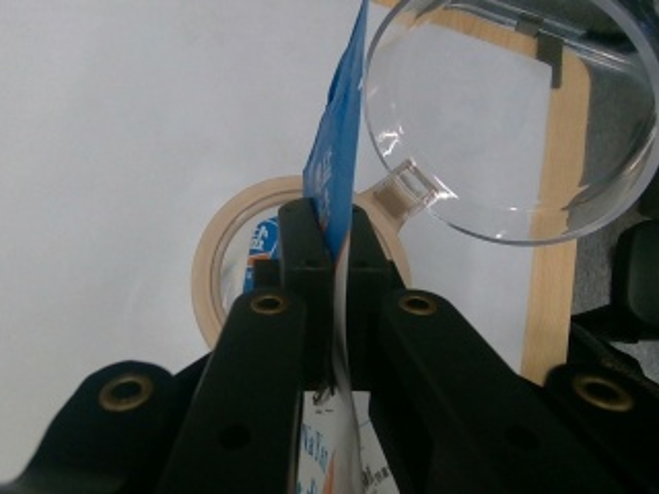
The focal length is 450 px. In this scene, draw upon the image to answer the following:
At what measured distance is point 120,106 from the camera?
24.9 centimetres

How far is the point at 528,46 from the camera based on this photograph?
33.8 centimetres

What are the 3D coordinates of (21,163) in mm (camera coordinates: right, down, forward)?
(-168, -46, 228)

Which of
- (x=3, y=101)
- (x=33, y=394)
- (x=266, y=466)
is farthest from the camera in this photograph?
(x=3, y=101)

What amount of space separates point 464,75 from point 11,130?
28.5cm

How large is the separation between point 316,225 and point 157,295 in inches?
6.13

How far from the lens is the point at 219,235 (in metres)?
0.154

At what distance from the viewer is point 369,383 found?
0.087 metres

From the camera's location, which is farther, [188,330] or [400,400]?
[188,330]

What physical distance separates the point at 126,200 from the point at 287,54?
137 mm

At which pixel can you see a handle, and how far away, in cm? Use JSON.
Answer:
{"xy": [402, 196], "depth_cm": 16.7}

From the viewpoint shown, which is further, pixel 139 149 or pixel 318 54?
pixel 318 54

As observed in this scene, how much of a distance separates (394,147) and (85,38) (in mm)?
217

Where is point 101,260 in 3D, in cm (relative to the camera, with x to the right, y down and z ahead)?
(-12.2, 0.7, 22.9)

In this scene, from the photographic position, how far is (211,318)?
0.147 m

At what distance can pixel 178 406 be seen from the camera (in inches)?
2.35

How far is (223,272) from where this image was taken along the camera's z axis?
15.7 centimetres

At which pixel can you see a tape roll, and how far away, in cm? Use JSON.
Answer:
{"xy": [225, 256], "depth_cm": 15.9}

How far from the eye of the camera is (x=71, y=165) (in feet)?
0.771
